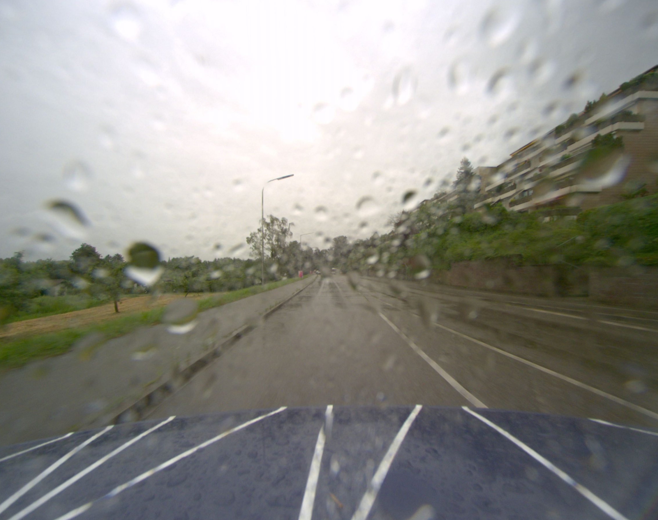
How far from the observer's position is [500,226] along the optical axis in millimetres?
18543

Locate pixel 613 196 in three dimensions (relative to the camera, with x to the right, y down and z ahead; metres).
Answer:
(25.74, -5.70, 23.94)

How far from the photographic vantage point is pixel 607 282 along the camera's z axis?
9.59 meters

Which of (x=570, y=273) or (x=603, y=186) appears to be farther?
(x=603, y=186)

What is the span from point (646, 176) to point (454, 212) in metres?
27.4

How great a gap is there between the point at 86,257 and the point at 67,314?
49.5m

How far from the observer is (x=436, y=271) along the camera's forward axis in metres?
24.1

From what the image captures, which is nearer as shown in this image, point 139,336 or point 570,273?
point 139,336

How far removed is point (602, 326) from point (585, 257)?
7497 mm

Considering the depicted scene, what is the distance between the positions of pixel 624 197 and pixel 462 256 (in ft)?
46.4

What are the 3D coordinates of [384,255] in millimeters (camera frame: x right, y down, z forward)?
(10876, -847, 51339)

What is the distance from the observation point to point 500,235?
17.5 m

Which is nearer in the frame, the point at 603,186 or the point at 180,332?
the point at 180,332

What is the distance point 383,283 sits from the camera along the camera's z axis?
2937cm

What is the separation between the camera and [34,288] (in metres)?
15.8

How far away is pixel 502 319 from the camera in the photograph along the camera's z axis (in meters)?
15.0

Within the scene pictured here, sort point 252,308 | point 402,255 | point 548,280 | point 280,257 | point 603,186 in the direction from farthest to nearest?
point 280,257, point 402,255, point 603,186, point 548,280, point 252,308

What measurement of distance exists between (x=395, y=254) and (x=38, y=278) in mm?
38193

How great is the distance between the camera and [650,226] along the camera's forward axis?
8463 mm

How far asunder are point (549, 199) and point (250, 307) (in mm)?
30517

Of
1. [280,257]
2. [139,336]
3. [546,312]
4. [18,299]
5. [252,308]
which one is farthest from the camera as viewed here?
[280,257]

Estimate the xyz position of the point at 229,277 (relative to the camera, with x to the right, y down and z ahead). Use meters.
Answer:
(-18.94, 3.43, 50.26)

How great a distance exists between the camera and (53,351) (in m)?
4.74
